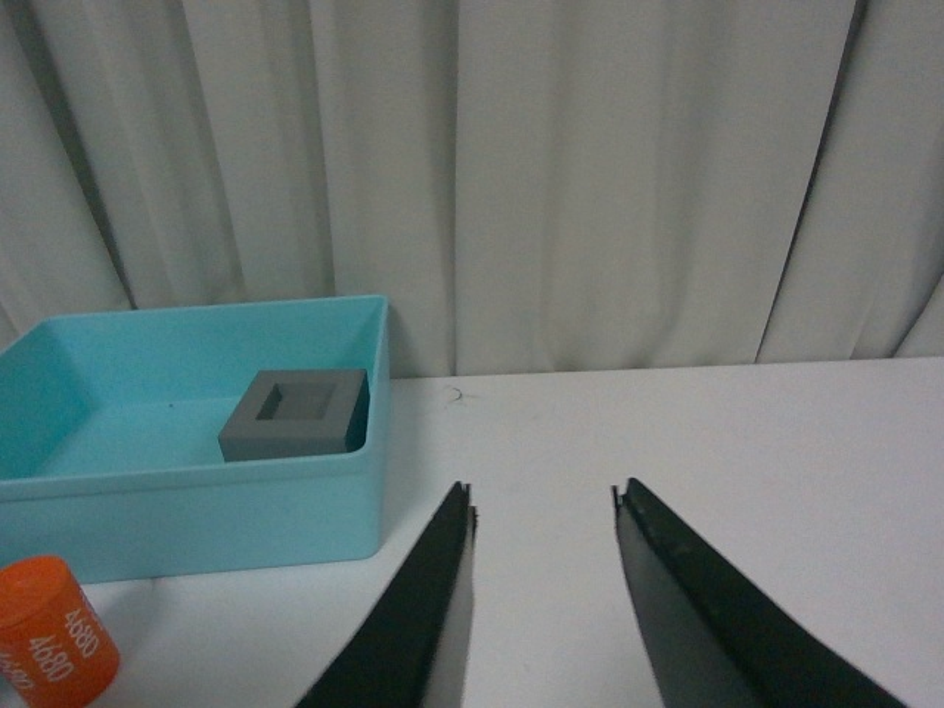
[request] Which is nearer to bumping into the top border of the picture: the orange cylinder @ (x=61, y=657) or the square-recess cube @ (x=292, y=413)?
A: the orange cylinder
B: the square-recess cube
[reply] B
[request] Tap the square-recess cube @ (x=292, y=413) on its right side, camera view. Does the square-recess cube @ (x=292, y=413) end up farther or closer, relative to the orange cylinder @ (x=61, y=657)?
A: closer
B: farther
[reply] A
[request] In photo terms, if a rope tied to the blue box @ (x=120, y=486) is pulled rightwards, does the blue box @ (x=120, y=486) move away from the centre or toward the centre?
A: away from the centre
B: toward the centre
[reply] B
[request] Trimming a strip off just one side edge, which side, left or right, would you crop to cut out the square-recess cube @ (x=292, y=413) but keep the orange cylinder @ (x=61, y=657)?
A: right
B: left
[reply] A
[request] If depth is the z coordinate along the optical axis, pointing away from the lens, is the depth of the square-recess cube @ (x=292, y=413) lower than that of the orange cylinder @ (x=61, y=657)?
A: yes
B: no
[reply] B
